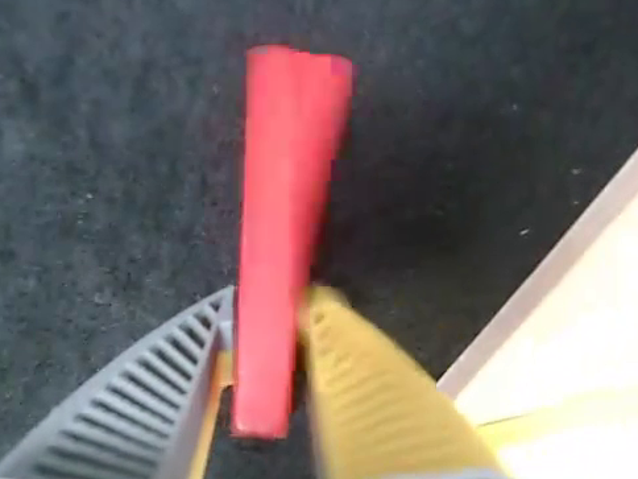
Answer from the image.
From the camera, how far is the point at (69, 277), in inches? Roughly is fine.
5 inches
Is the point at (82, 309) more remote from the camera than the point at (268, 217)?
Yes
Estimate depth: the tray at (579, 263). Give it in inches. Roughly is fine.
5 inches
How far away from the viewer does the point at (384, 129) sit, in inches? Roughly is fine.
5 inches
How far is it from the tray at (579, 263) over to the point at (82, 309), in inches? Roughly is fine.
4 inches
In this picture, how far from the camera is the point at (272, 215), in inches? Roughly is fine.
4 inches
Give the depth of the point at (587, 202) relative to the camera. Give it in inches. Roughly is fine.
5 inches
